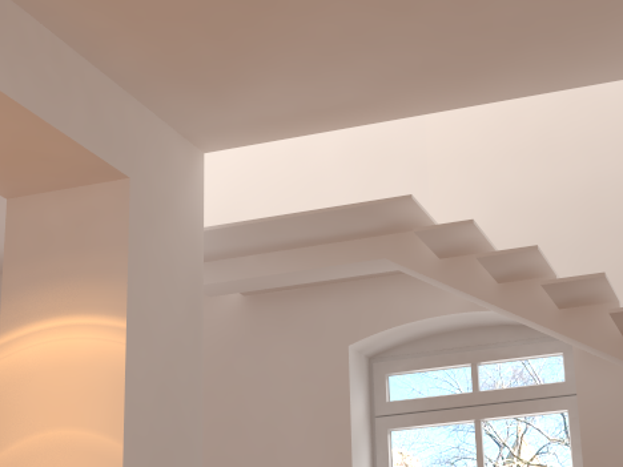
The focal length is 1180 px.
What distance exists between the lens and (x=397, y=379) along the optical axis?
29.2 ft

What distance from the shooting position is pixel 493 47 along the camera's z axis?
5.10 metres

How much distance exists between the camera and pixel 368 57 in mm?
5184

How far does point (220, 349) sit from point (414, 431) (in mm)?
2178

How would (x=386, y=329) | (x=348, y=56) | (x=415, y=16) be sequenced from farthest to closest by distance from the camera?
1. (x=386, y=329)
2. (x=348, y=56)
3. (x=415, y=16)

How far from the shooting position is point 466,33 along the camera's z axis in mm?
4989

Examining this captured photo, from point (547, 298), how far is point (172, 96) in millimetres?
2042

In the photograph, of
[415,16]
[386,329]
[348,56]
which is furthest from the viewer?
[386,329]

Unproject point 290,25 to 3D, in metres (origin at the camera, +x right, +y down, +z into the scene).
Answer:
(-0.08, -0.85, 4.93)

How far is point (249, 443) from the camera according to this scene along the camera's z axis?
22.6 ft

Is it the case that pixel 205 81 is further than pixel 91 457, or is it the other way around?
pixel 205 81

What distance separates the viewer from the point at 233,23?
4.91m

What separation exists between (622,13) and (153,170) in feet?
7.36

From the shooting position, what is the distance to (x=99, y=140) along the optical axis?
5194 millimetres

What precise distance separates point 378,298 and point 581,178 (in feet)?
4.45

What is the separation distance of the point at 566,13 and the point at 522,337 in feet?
8.19

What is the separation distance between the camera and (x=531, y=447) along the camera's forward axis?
8.34 m

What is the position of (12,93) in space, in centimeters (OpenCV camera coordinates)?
(-112, -52, 466)

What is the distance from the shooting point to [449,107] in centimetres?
565

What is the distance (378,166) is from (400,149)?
0.54 feet

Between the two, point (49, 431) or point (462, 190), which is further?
point (462, 190)

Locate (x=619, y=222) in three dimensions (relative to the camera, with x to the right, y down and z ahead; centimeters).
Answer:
(171, -6, 644)
